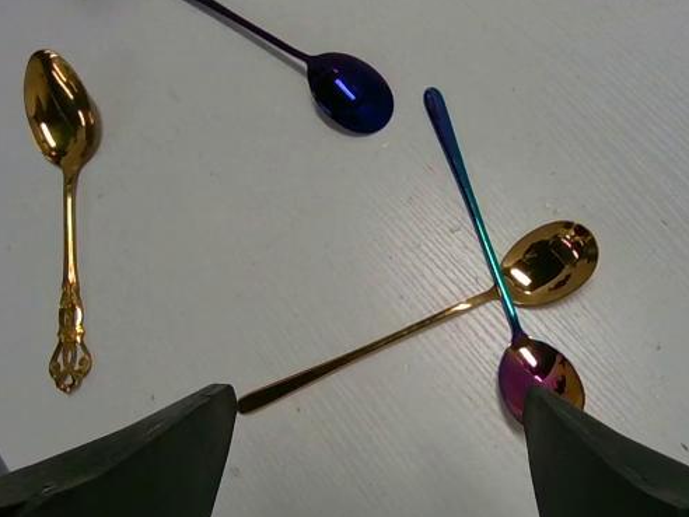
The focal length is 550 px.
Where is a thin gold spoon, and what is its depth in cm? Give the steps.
Pixel: (62, 119)
Edges: (55, 53), (85, 377)
Span in pixels = √((85 - 55)² + (377 - 53)²) = 325 px
Physical span ≈ 19.4 cm
Depth = focal length · physical span / span in pixels = 550 · 19.4 / 325 = 32.8 cm
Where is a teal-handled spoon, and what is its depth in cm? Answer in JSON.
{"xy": [530, 362], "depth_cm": 27.2}
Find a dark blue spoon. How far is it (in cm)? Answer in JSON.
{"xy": [352, 93], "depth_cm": 31.6}
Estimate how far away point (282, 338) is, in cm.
30.8
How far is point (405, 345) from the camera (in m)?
0.30
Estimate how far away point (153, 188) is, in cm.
33.3
